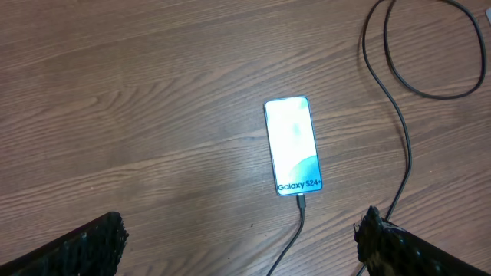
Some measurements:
tool tip to the phone at (288, 115), distance please
Answer in centimeters.
=> 33.4 cm
